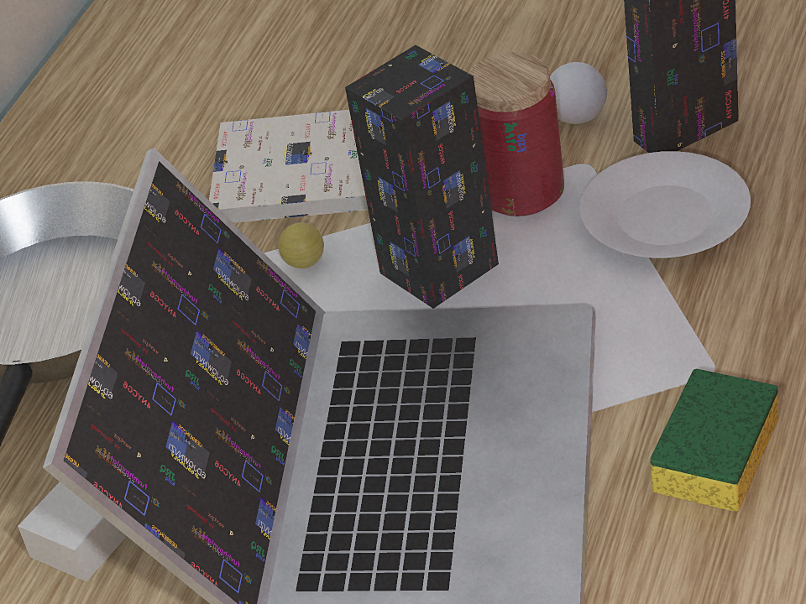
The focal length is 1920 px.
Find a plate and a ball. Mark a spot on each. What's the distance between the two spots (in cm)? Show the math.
Plate: at (665, 204), depth: about 166.5 cm
Ball: at (300, 245), depth: about 164.5 cm
Difference in the image plane: about 31.7 cm
Depth difference = 166.5 - 164.5 = 2.0 cm
Straight-line distance = sqrt(difference in the image plane^2 + depth difference^2) = sqrt(31.7^2 + 2.0^2) = 31.8 cm
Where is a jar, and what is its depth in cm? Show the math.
Position in the image: (519, 132)
Edge pixels: (507, 53), (533, 213)
Size in the image = sqrt((533 - 507)^2 + (213 - 53)^2) = 162 px
Actual size: about 14.2 cm
Depth = focal length * actual size / size in the image = 1920 * 14.2 / 162 = 168.3 cm
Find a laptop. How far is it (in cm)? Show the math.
Position in the image: (323, 428)
Edge pixels: (84, 343), (587, 508)
Size in the image = sqrt((587 - 84)^2 + (508 - 343)^2) = 529 px
Actual size: about 38.3 cm
Depth = focal length * actual size / size in the image = 1920 * 38.3 / 529 = 139.0 cm
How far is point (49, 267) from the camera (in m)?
1.717
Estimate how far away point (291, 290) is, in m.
1.580
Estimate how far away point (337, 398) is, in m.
1.526
